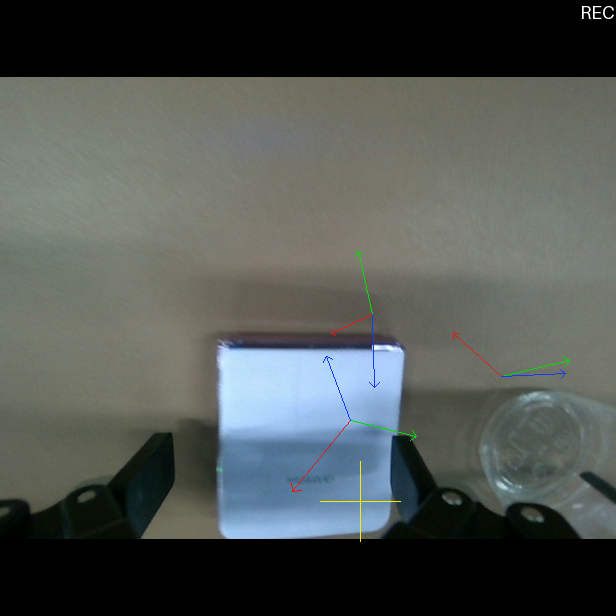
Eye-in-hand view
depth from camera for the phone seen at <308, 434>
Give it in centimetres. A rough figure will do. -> 15 cm
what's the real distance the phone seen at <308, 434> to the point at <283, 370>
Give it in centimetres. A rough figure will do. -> 3 cm
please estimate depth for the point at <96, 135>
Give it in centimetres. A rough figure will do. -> 14 cm
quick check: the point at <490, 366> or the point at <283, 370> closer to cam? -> The point at <283, 370>
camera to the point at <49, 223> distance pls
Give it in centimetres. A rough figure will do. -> 14 cm
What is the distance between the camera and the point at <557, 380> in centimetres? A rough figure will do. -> 18 cm
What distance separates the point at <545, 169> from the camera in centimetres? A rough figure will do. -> 16 cm
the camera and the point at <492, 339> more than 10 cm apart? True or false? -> True
